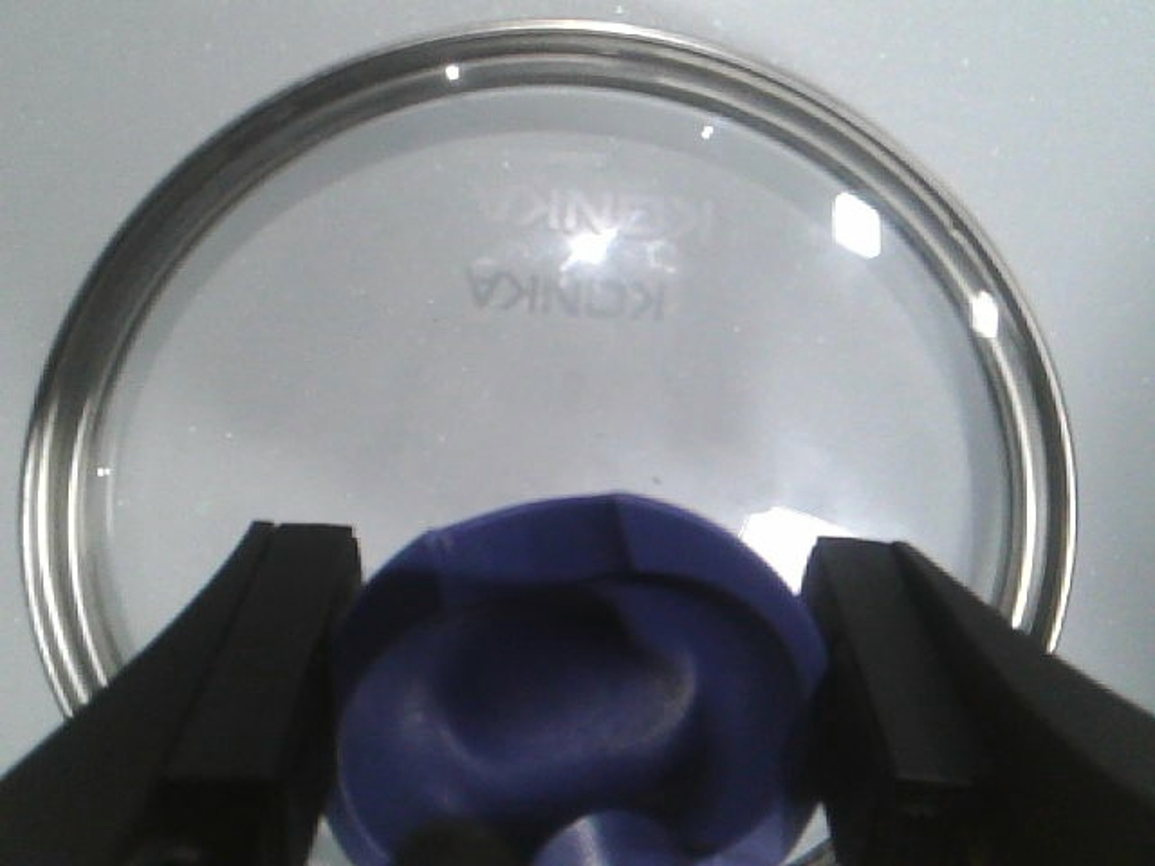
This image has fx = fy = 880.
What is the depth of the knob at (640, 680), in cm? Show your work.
Physical size ~ 5.1 cm
Edges: (336, 680), (822, 680)
Size in the image = 822 - 336 = 486 px
Depth = focal length * physical size / size in the image = 880 * 5.1 / 486 = 9.2 cm
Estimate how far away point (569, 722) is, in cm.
9.7
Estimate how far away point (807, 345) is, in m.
0.15
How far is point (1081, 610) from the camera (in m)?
0.17
